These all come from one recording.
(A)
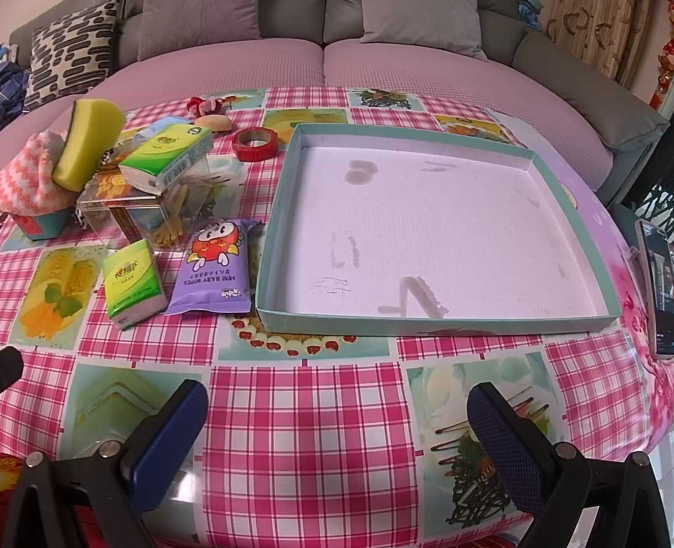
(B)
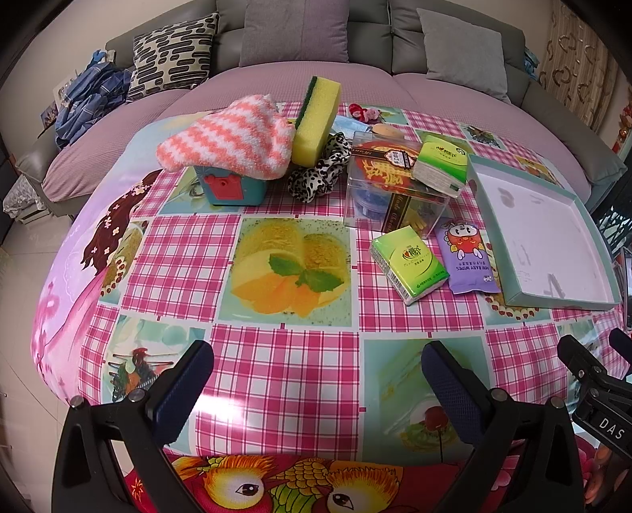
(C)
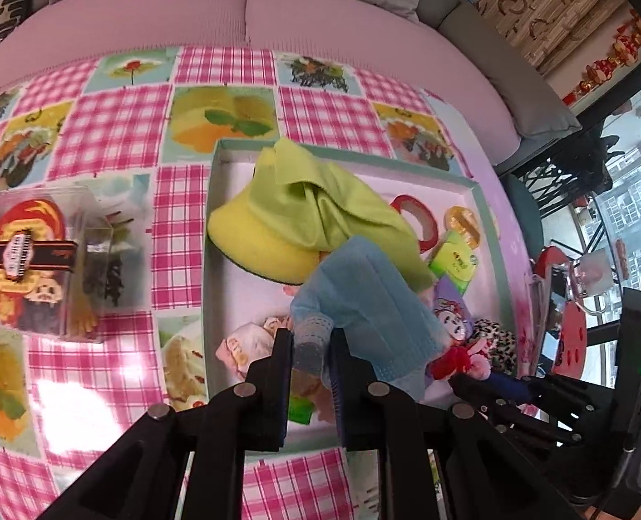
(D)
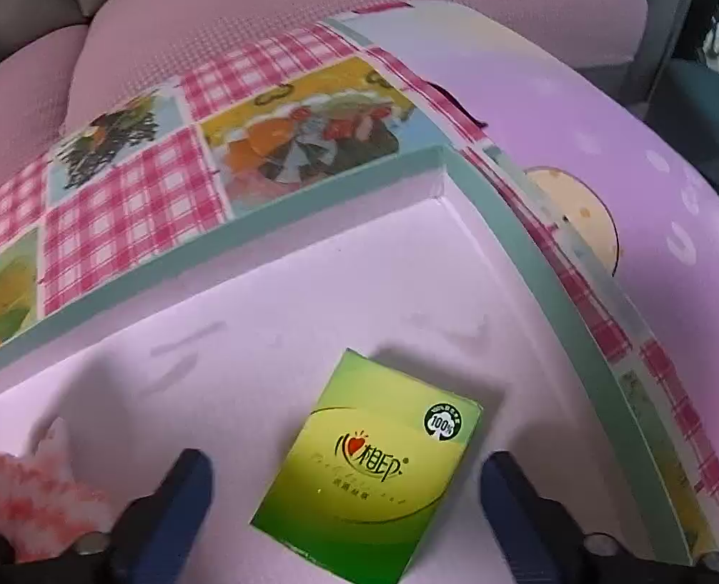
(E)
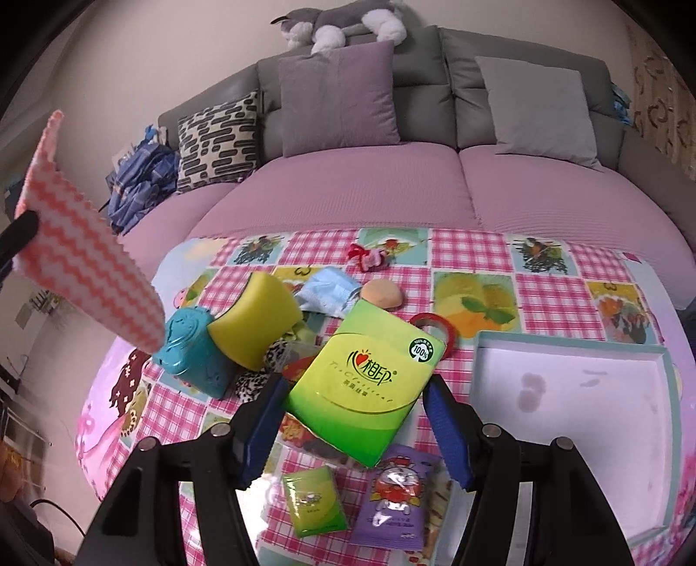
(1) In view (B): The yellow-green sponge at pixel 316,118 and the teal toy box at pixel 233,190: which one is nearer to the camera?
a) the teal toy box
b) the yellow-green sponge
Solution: b
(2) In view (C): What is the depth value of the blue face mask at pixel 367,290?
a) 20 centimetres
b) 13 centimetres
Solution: b
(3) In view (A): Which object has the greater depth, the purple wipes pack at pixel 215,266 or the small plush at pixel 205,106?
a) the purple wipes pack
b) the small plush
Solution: b
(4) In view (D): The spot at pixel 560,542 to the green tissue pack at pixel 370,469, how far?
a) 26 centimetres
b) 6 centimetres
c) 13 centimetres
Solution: b
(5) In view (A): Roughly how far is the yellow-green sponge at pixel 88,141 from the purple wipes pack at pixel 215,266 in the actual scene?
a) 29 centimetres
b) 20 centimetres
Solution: b
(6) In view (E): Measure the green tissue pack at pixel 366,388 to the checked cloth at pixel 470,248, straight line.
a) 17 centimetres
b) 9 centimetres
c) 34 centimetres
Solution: c
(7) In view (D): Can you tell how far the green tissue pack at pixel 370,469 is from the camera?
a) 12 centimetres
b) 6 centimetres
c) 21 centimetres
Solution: a
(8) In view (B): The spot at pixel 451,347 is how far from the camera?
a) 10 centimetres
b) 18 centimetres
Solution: b
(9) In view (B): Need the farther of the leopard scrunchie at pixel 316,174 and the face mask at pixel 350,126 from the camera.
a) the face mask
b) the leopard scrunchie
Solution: a
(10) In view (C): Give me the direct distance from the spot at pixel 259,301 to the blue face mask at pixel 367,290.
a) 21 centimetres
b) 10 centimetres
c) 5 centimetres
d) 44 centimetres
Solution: b
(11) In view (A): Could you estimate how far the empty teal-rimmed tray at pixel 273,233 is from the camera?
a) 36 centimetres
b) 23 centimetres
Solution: b
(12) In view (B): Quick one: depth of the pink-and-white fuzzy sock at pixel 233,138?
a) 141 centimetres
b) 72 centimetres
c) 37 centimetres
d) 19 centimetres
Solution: d
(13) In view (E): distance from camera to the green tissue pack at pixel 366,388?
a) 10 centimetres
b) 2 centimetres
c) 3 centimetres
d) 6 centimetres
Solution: a
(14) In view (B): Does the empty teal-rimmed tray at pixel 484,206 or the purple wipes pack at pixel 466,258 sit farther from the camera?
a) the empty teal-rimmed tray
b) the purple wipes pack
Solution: a
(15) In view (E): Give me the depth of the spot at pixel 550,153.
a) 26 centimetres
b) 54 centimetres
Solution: b
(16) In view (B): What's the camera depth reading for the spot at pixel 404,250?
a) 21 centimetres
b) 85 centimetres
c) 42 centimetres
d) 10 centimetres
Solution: a
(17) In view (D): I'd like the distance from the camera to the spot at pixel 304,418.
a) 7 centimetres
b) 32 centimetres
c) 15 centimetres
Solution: c
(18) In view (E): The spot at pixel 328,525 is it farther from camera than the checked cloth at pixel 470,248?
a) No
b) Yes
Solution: a
